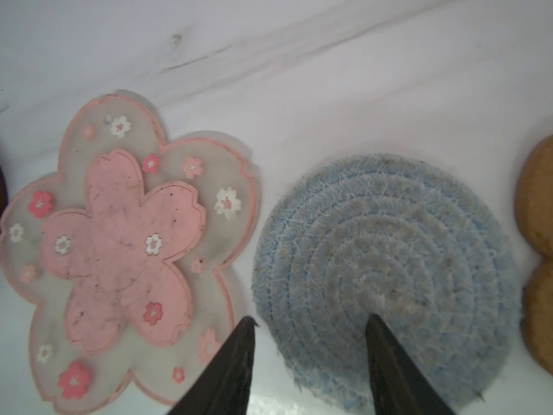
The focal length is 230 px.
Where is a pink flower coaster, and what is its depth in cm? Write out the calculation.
Pixel: (121, 237)
Endpoints: (35, 383), (213, 140)
Size in pixels = √((213 - 35)² + (383 - 140)²) = 301 px
True size ≈ 15.8 cm
Distance from the camera = focal length · true size / size in pixels = 230 · 15.8 / 301 = 12.1 cm
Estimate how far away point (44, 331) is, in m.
0.127
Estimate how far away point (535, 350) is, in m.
0.090
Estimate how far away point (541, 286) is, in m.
0.090
